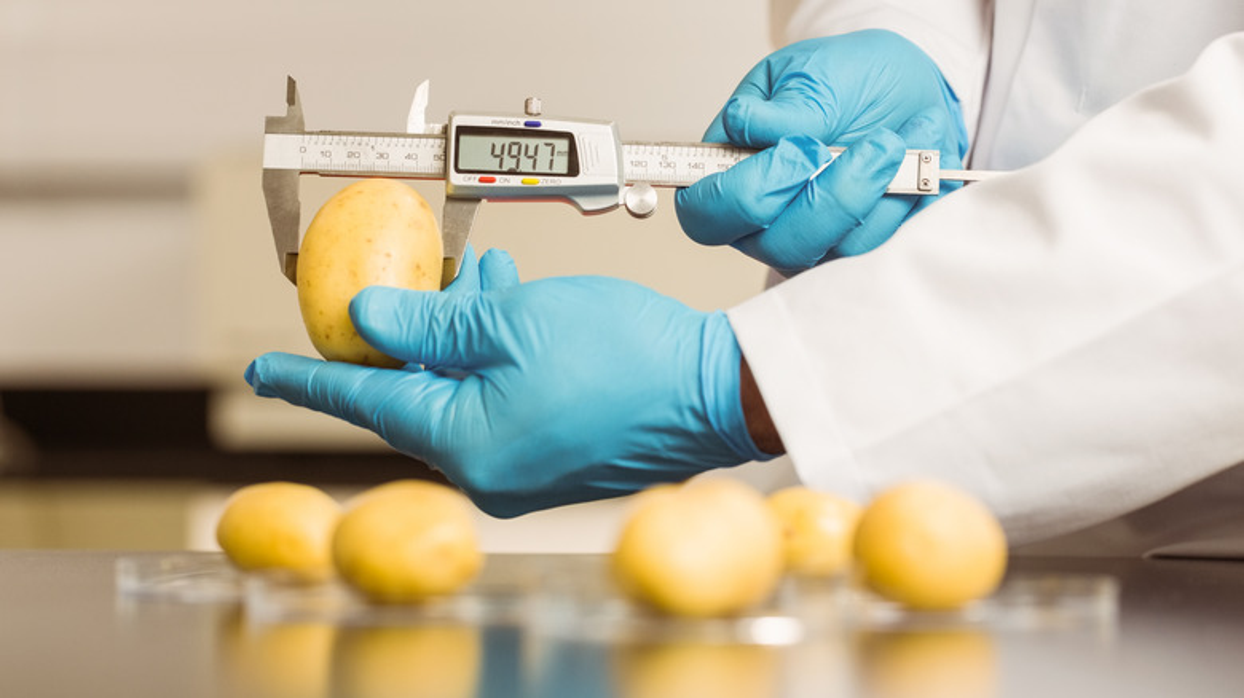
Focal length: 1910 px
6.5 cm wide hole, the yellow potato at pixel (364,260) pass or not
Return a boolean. True
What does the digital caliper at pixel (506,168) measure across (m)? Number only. 0.065
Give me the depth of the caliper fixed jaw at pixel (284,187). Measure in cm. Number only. 72.5
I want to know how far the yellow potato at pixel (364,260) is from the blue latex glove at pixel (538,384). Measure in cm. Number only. 8.6
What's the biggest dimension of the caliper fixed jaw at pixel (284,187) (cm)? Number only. 7.6
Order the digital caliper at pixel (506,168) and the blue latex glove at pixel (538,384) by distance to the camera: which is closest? blue latex glove
